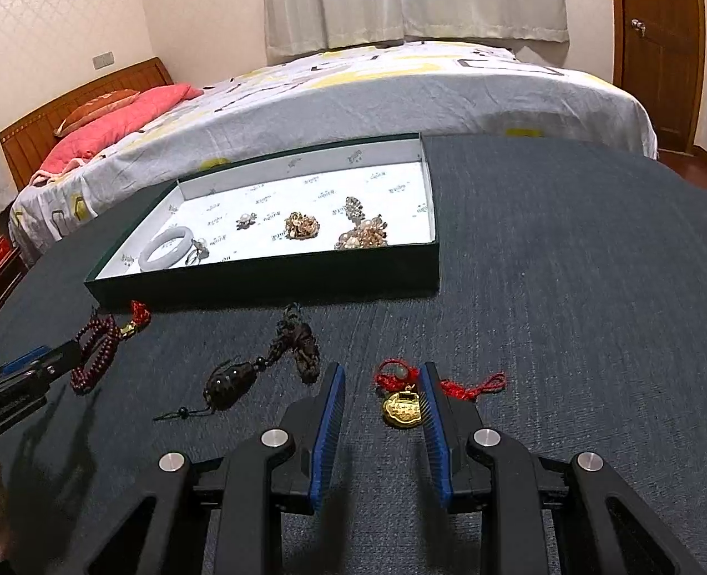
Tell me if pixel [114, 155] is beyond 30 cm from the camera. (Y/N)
Y
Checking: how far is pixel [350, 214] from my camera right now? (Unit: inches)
11.6 in, roughly.
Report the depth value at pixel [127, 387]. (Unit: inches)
It's about 7.9 in away.
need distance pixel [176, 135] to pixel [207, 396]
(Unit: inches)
Roughly 25.6 in.
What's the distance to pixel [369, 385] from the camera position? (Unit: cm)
Pixel [369, 385] sits about 17.2 cm away.
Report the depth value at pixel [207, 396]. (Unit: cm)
Approximately 17.9 cm.
